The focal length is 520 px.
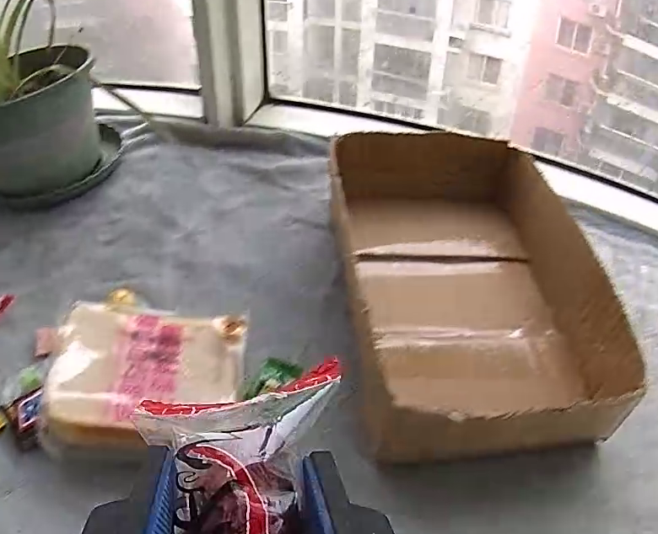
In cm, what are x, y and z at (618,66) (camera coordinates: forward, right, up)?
(41.3, 28.1, 19.5)

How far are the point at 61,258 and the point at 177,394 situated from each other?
0.677 ft

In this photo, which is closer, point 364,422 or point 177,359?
point 177,359

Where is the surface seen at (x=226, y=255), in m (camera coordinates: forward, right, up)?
(0.394, -0.078, 0.009)

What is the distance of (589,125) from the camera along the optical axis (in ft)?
1.517

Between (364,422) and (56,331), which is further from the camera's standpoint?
(56,331)

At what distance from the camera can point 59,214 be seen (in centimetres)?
42.4

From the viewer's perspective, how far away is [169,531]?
0.094 meters

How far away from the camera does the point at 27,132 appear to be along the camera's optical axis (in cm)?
38.0

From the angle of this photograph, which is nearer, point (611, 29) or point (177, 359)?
point (177, 359)

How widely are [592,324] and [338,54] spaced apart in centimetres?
34.4

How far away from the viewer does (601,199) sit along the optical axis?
0.477 meters

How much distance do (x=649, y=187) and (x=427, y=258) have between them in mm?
292

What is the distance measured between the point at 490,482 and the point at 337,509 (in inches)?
8.56

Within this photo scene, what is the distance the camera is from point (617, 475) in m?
0.279

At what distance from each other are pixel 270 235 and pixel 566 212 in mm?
234

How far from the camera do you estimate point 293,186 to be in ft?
1.528

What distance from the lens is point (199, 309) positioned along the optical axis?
0.352 m

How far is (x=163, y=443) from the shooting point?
0.113m

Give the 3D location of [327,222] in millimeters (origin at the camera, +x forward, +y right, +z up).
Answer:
(431, -1, 37)

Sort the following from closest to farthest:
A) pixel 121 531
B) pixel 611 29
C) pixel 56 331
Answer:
pixel 121 531
pixel 56 331
pixel 611 29

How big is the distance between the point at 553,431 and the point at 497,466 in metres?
0.043

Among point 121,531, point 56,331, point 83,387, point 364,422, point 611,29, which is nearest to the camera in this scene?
point 121,531
